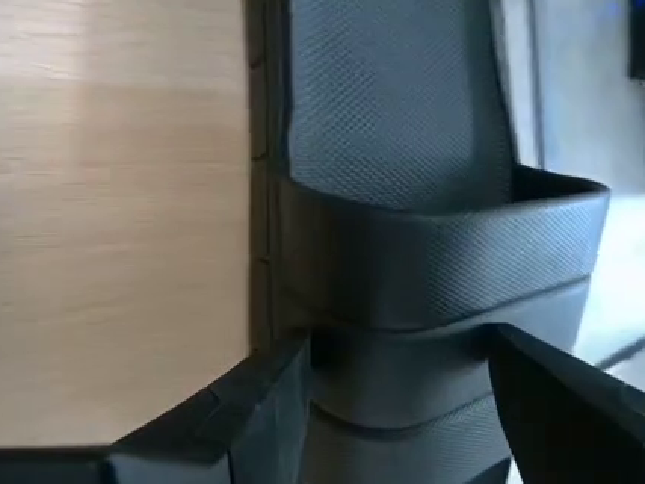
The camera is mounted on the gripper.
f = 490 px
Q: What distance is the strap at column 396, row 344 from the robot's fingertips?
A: around 1.6cm
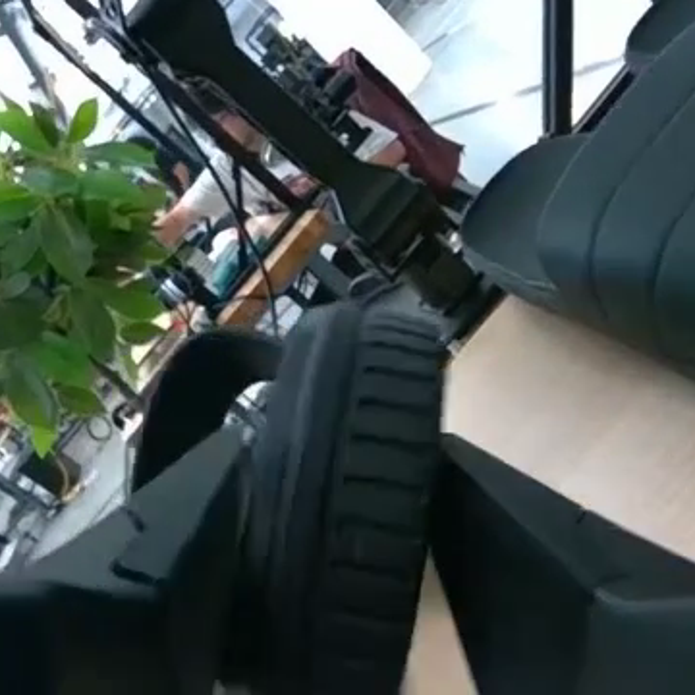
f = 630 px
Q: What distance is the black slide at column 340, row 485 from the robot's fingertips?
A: around 3.1cm
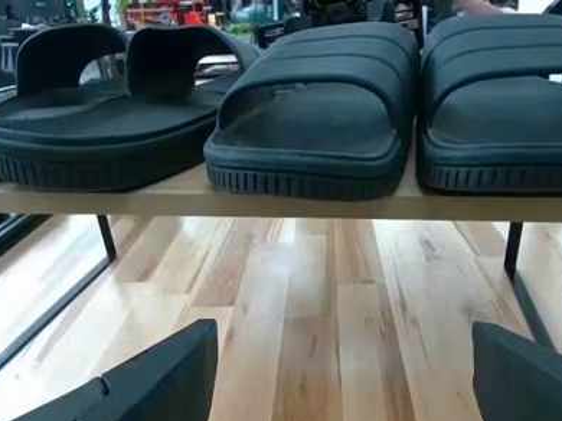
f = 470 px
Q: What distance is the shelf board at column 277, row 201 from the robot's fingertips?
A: around 11.8cm
